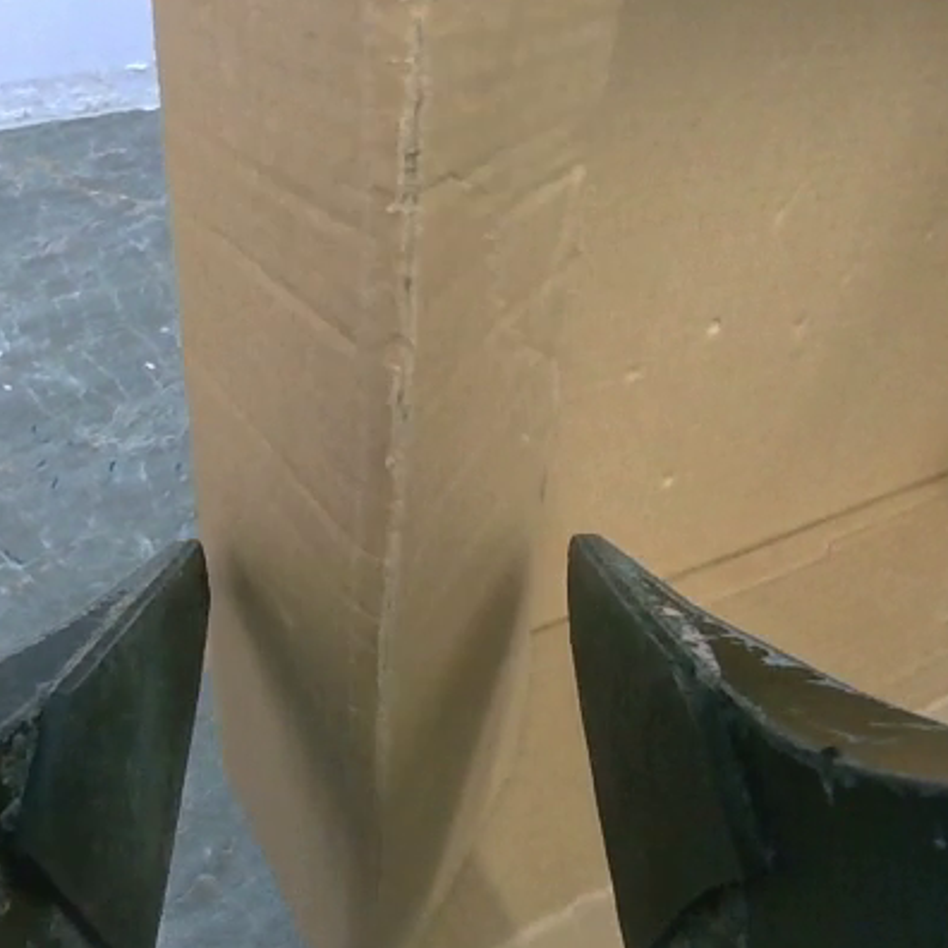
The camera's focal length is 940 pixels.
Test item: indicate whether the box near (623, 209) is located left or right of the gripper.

right

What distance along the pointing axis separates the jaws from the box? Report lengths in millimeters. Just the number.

69

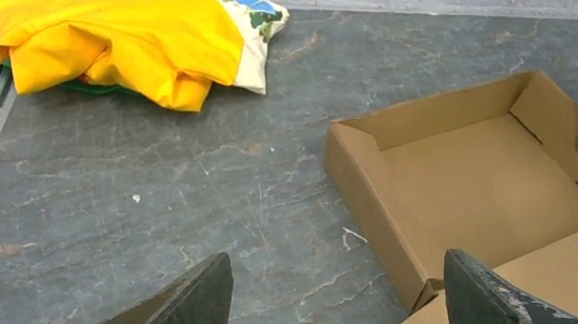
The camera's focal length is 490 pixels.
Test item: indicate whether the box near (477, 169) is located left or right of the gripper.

right

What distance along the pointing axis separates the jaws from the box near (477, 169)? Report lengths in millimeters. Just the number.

281

